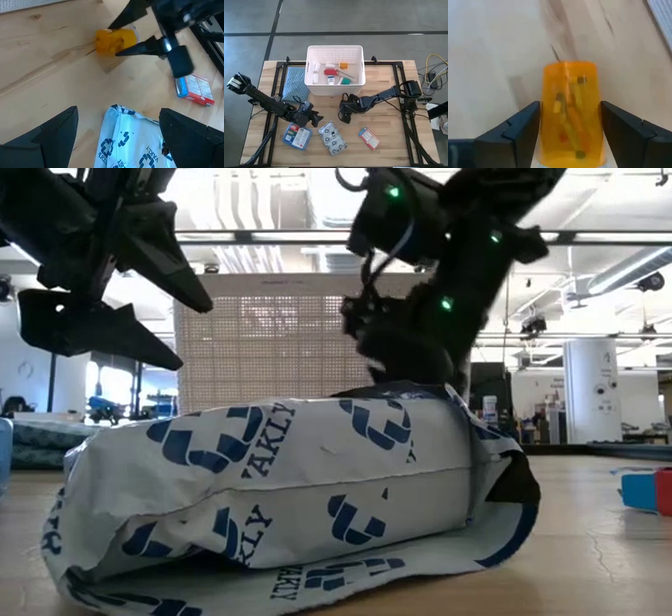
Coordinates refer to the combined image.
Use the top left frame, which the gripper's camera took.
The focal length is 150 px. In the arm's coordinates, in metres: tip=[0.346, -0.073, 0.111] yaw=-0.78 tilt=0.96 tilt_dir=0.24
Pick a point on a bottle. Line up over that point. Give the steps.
Bottle: pixel (113, 40)
Where the gripper would land: (57, 132)
Gap right in the image ≈ 0.052 m
Gap up in the image ≈ 0.140 m
Image right, in the arm's axes = (cos(yaw), sin(yaw)) = (cos(-0.78), sin(-0.78)) = (0.711, -0.703)
Image up, in the arm's axes = (-sin(yaw), cos(yaw)) = (0.703, 0.711)
Move = gap right × image right + gap up × image up = 0.052 × (0.711, -0.703) + 0.140 × (0.703, 0.711) = (0.135, 0.063) m
New position = tip + move = (0.346, -0.073) + (0.135, 0.063) = (0.481, -0.010) m
Distance to move = √(0.135² + 0.063²) = 0.149 m
Already lined up (within 0.02 m)? 0.149 ≥ 0.02, so no
